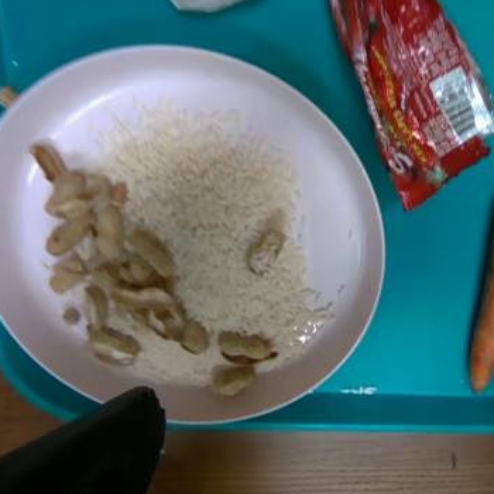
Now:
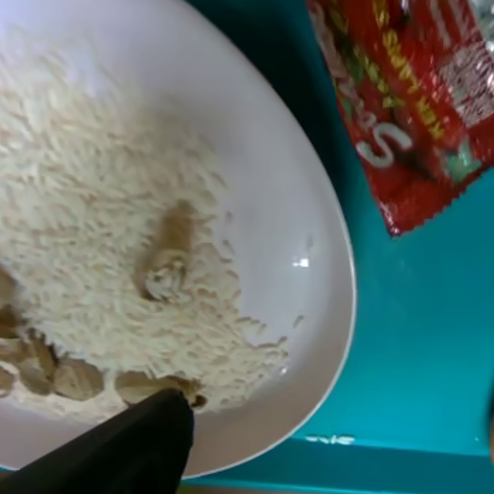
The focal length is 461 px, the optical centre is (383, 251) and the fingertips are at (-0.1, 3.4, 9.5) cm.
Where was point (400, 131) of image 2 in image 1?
[406, 157]
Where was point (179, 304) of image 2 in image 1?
[269, 277]
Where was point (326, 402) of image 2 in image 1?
[357, 350]
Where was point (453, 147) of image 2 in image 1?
[432, 167]
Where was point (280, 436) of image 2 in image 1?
[325, 376]
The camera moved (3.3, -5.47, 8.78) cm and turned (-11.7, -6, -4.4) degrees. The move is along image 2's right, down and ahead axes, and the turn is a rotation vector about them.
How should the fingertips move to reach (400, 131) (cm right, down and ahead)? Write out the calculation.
Same point in image 1: (406, 157)
Lens distortion: small
With the camera's turn undone = (406, 157) rotated by (11.7, 6, 4.4) degrees = (470, 56)
Parallax in y = 56 - 131 = -75 px
Pixels from centre = 56 - 251 = -195 px
Depth = (focal length * move down - pixels from centre * move ahead) / parallax = (461 * (-5.47) - (-195) * 8.78) / (-75) = (-2521.67 - (-1712.1)) / (-75) = -809.57 / (-75) = 10.8 cm
Right of the camera = (x - centre x) * depth / focal length = (400 - 383) * 10.8 / 461 = 0.4 cm
Down from the camera = (y - centre y) * depth / focal length = (131 - 251) * 10.8 / 461 = -2.8 cm
Offset = (right, down, depth) - fingertips = (0.4, -2.8, 10.8) - (-0.1, 3.4, 9.5) = (0.5, -6.2, 1.3) cm
If I closed now, would that point be between the fingertips? no
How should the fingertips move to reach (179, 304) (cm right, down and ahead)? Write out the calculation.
Same point in image 1: (269, 277)
Lens distortion: small
With the camera's turn undone = (269, 277) rotated by (11.7, 6, 4.4) degrees = (320, 176)
Parallax in x = 320 - 179 = 141 px
Pixels from centre = 320 - 383 = -63 px
Depth = (focal length * move right - pixels from centre * move ahead) / parallax = (461 * 3.3 - (-63) * 8.78) / 141 = (1521.3 - (-553.14)) / 141 = 2074.44 / 141 = 14.7 cm
Right of the camera = (x - centre x) * depth / focal length = (179 - 383) * 14.7 / 461 = -6.5 cm
Down from the camera = (y - centre y) * depth / focal length = (304 - 251) * 14.7 / 461 = 1.7 cm
Offset = (right, down, depth) - fingertips = (-6.5, 1.7, 14.7) - (-0.1, 3.4, 9.5) = (-6.4, -1.7, 5.2) cm
If I closed now, would that point be between the fingertips? no
